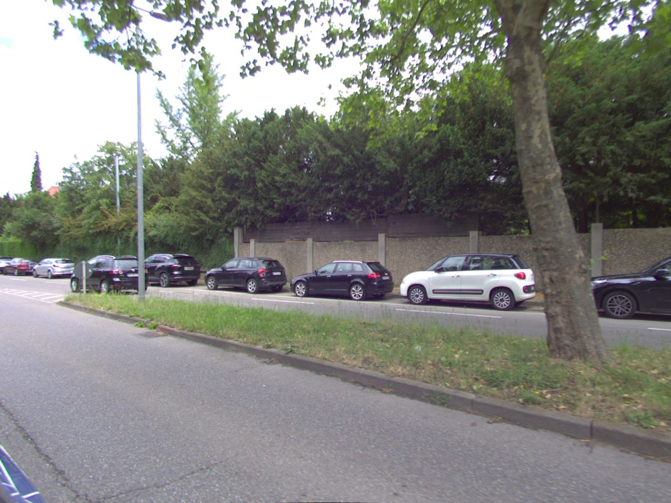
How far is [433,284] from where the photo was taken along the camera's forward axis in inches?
520

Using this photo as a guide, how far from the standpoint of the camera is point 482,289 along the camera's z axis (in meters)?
12.3

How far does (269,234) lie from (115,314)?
1292 centimetres

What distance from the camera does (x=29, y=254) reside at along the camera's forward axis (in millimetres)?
39643

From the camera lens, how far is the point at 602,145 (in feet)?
43.6

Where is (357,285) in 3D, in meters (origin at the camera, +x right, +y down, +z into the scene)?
(0.80, 1.18, 14.85)

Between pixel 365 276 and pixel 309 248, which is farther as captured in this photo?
pixel 309 248

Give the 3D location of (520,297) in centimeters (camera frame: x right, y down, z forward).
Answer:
(520, 125, 1184)

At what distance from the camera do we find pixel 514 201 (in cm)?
1539

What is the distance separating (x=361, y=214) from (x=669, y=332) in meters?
13.8

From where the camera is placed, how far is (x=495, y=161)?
15.4 m

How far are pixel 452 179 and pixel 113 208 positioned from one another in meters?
25.1

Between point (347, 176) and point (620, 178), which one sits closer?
point (620, 178)

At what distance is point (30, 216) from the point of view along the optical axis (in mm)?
34531

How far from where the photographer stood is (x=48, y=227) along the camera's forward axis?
3469 centimetres

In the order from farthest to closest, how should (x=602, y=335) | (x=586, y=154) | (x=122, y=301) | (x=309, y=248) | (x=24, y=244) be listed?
(x=24, y=244), (x=309, y=248), (x=586, y=154), (x=122, y=301), (x=602, y=335)

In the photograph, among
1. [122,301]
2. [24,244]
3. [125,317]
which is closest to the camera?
[125,317]

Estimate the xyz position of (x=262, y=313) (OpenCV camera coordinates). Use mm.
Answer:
(-1566, 1300, 9003)

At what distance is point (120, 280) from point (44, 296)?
3.04 meters

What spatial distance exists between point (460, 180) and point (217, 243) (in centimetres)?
1444

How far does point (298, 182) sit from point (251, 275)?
17.3 ft

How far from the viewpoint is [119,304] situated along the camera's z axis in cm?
1110

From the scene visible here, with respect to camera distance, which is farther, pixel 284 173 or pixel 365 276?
pixel 284 173
